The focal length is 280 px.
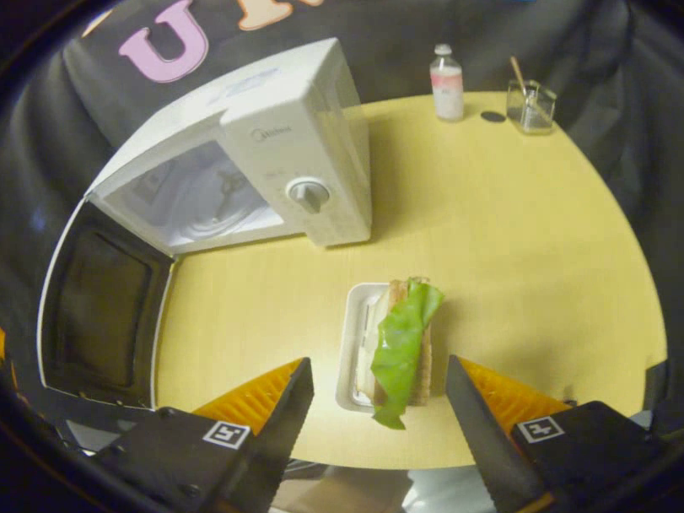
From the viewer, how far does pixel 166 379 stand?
14.72 inches

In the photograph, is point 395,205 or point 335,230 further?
point 395,205

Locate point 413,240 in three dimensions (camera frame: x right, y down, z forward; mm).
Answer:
(95, -25, 351)

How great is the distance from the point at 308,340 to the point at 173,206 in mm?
426

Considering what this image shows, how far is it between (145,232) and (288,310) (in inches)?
12.77

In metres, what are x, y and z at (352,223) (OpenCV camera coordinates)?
(0.012, -0.045, 0.323)

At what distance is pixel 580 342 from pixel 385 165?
1.398ft

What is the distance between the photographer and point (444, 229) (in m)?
0.34

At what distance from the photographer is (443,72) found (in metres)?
0.34

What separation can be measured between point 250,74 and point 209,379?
1.596 ft

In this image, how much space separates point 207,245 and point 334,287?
0.26 metres

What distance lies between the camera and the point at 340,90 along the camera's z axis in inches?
10.58

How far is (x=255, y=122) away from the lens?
18.7 centimetres

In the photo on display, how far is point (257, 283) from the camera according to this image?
1.323 ft

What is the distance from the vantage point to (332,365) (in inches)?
12.00

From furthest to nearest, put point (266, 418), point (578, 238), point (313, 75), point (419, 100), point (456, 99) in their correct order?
point (419, 100) > point (456, 99) > point (578, 238) > point (313, 75) > point (266, 418)

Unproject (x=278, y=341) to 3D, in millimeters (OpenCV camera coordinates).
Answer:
(-88, 129, 344)

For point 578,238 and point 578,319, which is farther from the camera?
point 578,238

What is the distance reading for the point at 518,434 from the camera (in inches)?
2.25

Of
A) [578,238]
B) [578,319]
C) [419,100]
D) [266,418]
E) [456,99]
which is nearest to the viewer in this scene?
[266,418]

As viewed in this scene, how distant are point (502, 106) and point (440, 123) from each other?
17.0cm

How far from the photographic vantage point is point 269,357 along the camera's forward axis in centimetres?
33.6
